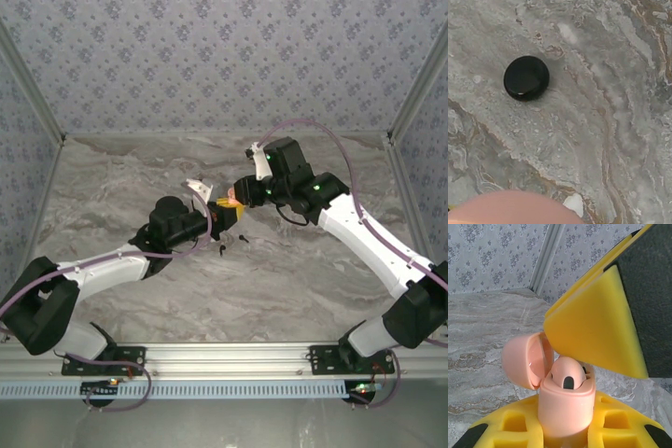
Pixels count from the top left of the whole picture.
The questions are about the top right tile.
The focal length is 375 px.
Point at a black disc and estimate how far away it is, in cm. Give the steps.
Location: (526, 78)
Edge pixels: (503, 78), (549, 78)
Size in pixels = 549 − 503 = 46 px
Actual size ≈ 4.8 cm
Distance = focal length × actual size ÷ size in pixels = 375 × 4.8 ÷ 46 = 39.1 cm
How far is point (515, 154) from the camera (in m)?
0.38
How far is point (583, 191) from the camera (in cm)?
34.3
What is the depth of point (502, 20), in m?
0.44
